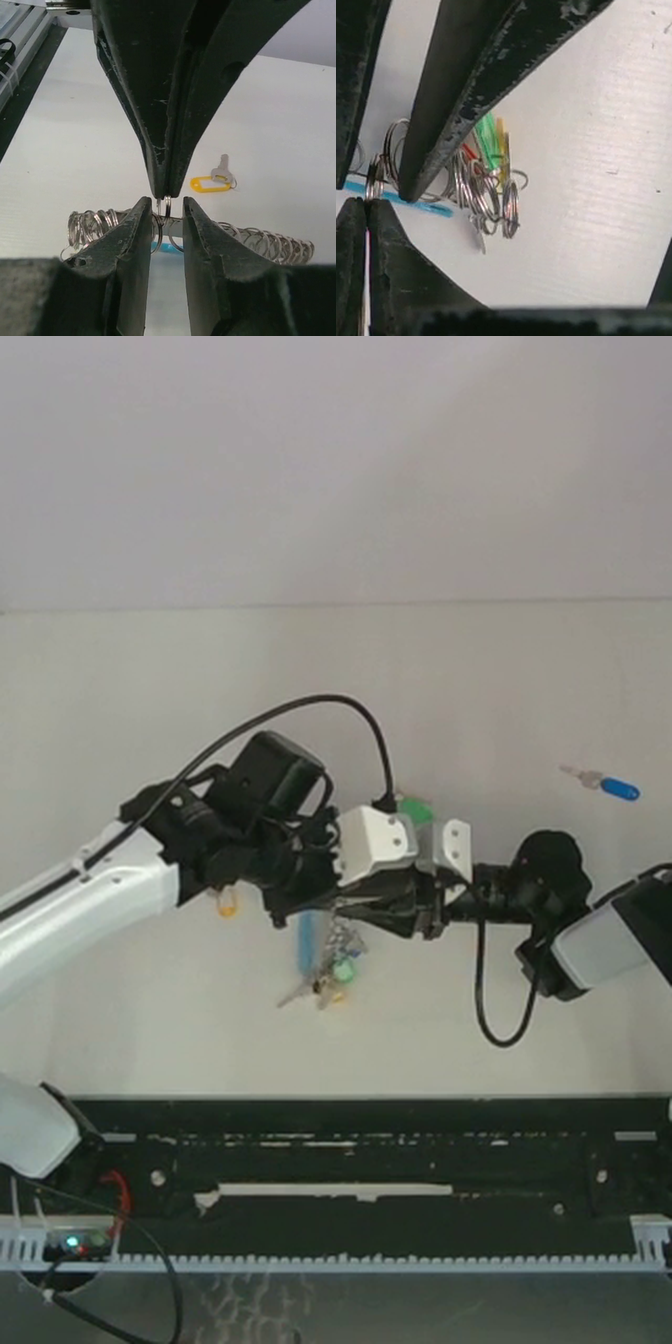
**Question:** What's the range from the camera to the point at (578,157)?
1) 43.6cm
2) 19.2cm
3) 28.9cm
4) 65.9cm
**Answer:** 3

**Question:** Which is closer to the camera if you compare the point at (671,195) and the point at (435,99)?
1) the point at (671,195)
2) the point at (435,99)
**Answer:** 2

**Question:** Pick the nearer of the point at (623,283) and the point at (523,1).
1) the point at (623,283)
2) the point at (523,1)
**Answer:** 2

